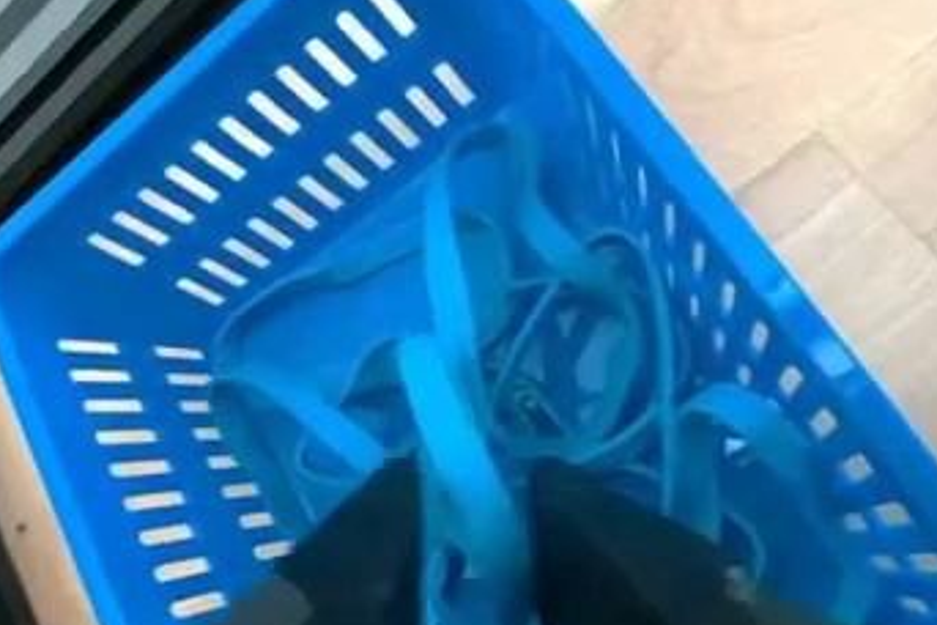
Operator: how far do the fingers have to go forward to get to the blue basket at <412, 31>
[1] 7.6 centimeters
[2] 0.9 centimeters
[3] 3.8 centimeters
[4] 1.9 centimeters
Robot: 1
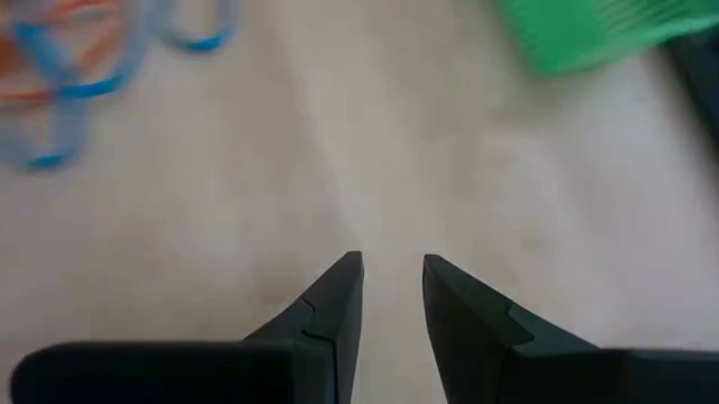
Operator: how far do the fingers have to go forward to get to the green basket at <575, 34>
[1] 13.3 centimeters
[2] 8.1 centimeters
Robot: 1
